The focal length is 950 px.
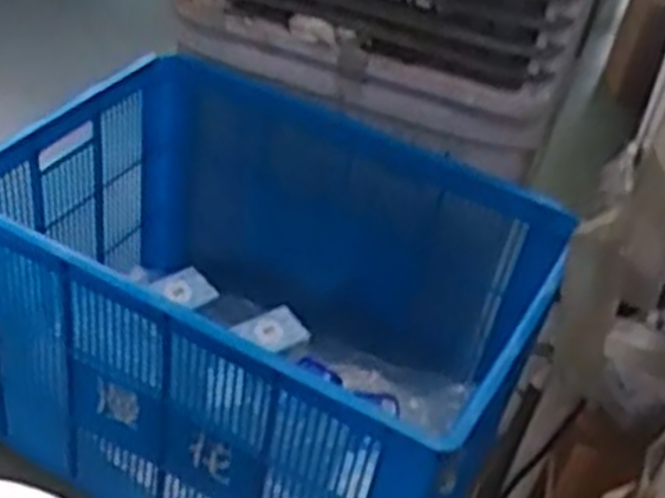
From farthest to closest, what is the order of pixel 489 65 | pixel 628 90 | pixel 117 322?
1. pixel 628 90
2. pixel 489 65
3. pixel 117 322

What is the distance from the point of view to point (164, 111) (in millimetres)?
1549

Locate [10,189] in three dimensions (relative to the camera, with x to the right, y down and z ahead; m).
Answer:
(-0.477, -0.089, 1.374)

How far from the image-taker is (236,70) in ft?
5.09

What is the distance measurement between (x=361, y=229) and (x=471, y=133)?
0.835 ft

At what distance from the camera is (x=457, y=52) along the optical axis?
4.812 feet

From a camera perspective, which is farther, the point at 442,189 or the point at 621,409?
the point at 442,189

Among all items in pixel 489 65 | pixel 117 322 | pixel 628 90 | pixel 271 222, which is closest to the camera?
pixel 117 322

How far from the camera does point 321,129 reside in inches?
61.47

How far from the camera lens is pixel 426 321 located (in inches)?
67.15

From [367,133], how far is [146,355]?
0.54m

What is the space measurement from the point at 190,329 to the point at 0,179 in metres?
0.39

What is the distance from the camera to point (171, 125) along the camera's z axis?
1.56 m

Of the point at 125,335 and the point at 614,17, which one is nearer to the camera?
the point at 125,335

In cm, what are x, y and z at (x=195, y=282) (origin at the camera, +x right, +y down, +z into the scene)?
(-26.0, 6.3, 176.7)

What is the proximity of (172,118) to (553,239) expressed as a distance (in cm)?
63.6

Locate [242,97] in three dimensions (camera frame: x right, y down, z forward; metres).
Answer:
(-0.148, -0.244, 1.542)

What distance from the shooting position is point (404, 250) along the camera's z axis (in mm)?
1651

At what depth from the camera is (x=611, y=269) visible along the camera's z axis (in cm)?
109.7

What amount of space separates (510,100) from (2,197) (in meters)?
0.78

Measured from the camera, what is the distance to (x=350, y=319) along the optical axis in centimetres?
178.7

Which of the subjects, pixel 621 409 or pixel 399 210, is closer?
pixel 621 409

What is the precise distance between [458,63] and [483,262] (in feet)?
1.07
